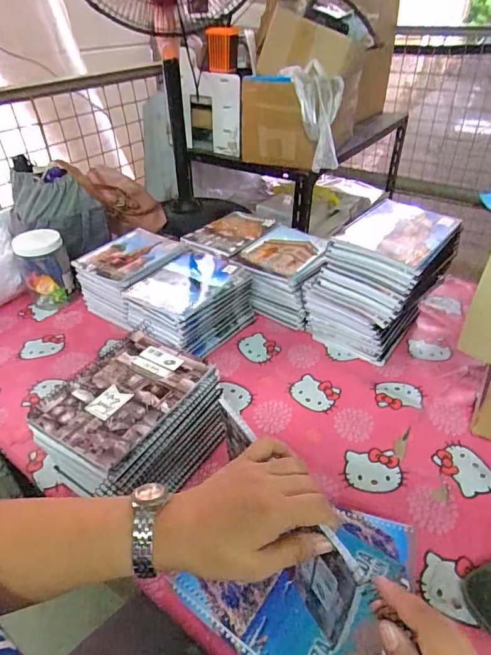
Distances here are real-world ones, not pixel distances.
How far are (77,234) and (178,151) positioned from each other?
499mm

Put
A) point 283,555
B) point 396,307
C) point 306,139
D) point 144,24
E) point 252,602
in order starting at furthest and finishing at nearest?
point 306,139
point 144,24
point 396,307
point 252,602
point 283,555

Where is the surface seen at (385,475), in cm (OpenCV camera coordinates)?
(19.9, 21.0, 60.5)

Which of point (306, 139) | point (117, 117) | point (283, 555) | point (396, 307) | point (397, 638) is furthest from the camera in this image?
point (117, 117)

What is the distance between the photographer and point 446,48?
149.9cm

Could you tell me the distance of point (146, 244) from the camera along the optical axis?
947 millimetres

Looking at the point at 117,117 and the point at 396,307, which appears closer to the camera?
the point at 396,307

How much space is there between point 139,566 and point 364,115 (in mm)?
1806

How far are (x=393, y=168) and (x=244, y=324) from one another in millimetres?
1357

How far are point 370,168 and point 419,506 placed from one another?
5.433 feet

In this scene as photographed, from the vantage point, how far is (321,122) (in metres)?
1.06

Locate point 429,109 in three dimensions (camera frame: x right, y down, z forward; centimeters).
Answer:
(71.3, -84.4, 164.6)

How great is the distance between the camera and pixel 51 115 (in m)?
1.06

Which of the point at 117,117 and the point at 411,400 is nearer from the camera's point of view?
the point at 411,400

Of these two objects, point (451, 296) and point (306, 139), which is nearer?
point (451, 296)

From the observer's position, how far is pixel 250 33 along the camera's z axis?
125.5 cm

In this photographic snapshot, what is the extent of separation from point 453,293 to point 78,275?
0.82 meters

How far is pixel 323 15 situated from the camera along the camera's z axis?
3.542 ft

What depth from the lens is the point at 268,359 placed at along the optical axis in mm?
813

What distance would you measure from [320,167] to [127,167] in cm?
61.4

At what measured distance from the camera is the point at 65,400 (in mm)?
538

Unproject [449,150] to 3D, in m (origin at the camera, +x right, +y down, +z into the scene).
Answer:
(0.807, -0.700, 1.685)

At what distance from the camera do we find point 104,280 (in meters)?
0.85
